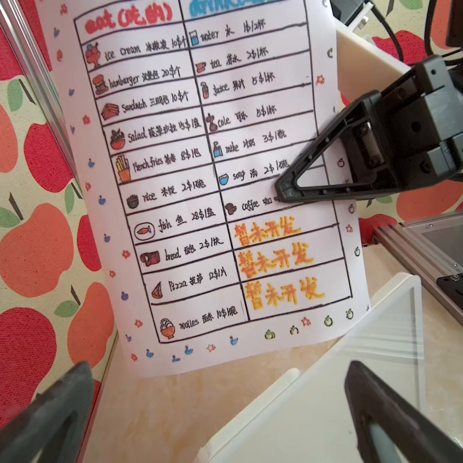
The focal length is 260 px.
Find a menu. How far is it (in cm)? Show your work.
Position in the image: (198, 87)
Edge pixels: (84, 192), (309, 142)
Span in the image = √((309 - 84)² + (192 - 142)²) = 230 px
Physical span ≈ 15.9 cm
Distance from the camera = focal length · physical span / span in the image = 260 · 15.9 / 230 = 18.0 cm
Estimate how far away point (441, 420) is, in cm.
38.0
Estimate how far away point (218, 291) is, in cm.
18.9
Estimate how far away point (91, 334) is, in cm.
55.0
